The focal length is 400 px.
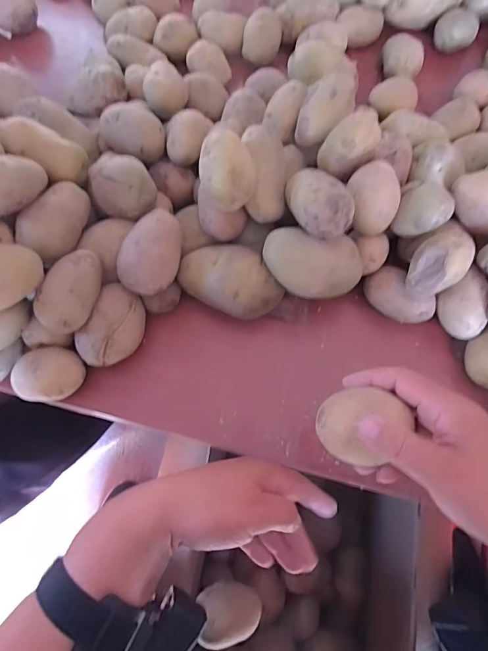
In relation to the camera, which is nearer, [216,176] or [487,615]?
[487,615]

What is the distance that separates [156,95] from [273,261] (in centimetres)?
26.1

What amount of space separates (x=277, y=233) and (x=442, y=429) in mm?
206

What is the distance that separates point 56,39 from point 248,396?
607 mm

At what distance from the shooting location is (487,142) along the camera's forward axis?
43.3 centimetres

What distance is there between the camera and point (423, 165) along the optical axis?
0.387 meters

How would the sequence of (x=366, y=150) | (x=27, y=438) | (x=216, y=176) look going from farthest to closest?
(x=27, y=438) → (x=366, y=150) → (x=216, y=176)

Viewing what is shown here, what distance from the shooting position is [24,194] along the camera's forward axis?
0.343 m

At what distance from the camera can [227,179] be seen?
1.061 feet

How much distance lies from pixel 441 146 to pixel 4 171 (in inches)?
15.30

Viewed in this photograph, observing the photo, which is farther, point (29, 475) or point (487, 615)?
point (29, 475)

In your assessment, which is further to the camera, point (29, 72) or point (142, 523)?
point (29, 72)

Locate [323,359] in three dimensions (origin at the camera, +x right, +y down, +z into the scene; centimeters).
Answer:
(8.1, 3.4, 40.5)

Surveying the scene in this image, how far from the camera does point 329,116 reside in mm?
385

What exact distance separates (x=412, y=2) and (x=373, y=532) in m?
0.759

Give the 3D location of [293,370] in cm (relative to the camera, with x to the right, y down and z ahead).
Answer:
(5.0, 4.5, 40.2)

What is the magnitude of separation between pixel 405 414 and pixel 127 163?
12.81 inches

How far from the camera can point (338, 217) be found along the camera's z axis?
328 mm

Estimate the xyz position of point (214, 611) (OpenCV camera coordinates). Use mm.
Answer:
(-27, 262, 366)

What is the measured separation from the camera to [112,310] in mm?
373

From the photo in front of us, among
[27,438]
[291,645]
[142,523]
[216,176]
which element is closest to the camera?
[142,523]

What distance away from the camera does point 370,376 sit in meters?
0.293

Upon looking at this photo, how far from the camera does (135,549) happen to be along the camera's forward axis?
24.6cm
